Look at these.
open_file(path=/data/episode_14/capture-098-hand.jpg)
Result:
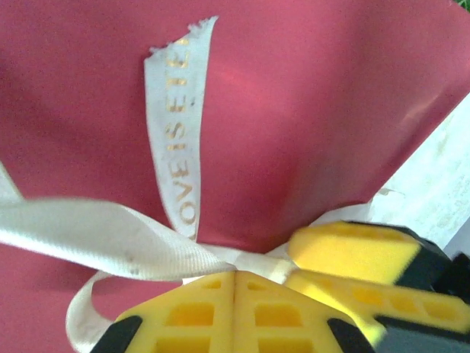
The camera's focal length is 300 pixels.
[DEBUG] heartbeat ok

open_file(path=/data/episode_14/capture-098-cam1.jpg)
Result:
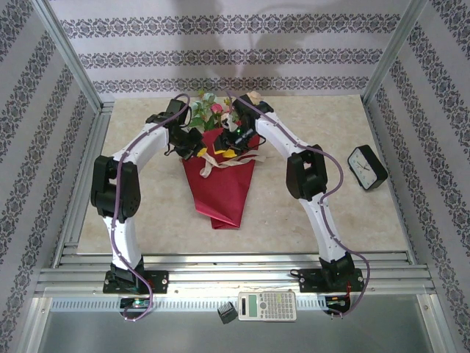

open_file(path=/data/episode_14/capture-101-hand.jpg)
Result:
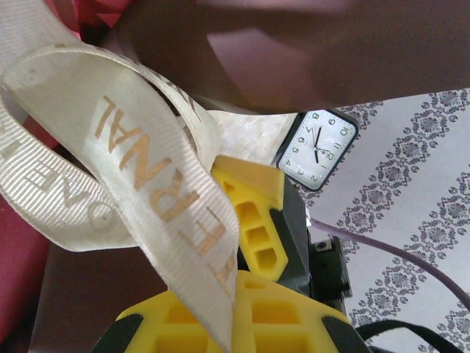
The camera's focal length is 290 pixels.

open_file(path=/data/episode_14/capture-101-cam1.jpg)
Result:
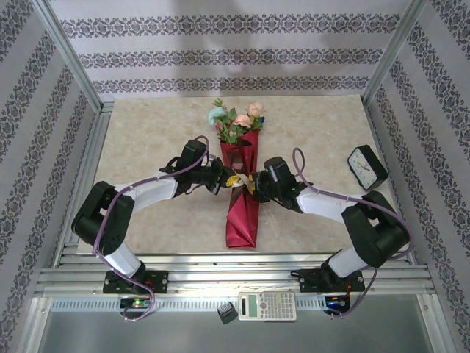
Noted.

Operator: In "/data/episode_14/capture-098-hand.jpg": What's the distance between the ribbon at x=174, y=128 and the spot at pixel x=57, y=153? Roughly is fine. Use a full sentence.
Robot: The Euclidean distance from the ribbon at x=174, y=128 to the spot at pixel x=57, y=153 measures 4 cm.
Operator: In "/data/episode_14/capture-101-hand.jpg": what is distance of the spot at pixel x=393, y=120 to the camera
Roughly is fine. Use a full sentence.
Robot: From the lens, the spot at pixel x=393, y=120 is about 61 cm away.
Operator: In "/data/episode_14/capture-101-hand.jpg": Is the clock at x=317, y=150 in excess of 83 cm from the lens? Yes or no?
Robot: No
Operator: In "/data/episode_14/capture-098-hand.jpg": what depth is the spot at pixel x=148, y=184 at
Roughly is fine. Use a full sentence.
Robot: The z-distance from the camera to the spot at pixel x=148, y=184 is 14 cm.
